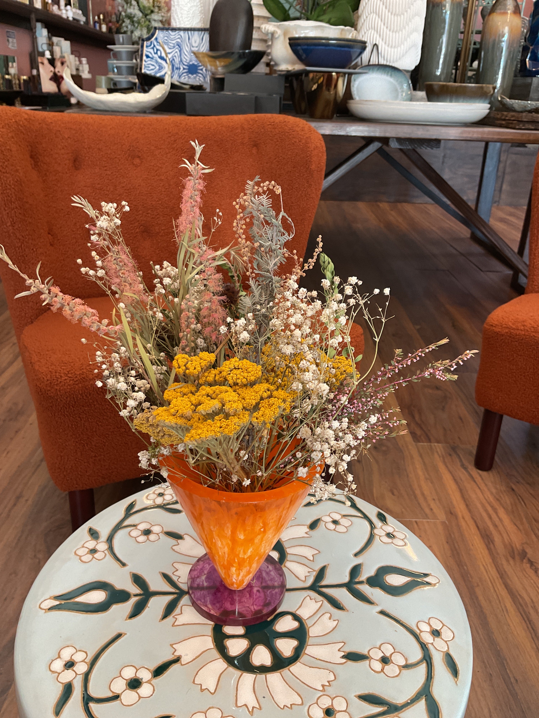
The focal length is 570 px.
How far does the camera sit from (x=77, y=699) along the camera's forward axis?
1.68ft

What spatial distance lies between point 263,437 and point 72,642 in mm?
288

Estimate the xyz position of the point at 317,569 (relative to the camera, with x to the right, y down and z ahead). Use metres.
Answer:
(0.06, 0.25, 0.68)

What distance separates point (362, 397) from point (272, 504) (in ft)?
0.45

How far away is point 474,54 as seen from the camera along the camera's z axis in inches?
115

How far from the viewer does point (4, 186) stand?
108 centimetres

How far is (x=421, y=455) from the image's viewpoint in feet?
5.12

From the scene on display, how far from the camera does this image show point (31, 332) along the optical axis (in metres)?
1.14

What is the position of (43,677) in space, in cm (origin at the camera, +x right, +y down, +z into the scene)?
(-21, 30, 53)

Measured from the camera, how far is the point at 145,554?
0.69m

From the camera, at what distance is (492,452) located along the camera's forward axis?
1479mm

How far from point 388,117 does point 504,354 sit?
974mm

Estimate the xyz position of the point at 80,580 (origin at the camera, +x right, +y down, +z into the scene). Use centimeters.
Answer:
(-21, 25, 64)

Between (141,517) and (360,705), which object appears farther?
(141,517)

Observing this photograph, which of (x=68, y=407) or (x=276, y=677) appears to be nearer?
(x=276, y=677)

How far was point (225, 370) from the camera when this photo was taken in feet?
1.49

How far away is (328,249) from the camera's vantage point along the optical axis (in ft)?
11.1

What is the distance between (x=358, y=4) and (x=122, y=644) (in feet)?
8.38

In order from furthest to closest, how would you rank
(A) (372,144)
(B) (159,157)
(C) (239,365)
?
(A) (372,144), (B) (159,157), (C) (239,365)

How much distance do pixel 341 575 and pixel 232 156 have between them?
1.07 m

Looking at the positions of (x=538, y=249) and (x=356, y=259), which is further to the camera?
(x=356, y=259)

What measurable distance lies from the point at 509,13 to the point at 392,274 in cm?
128

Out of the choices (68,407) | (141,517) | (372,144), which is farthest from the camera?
(372,144)
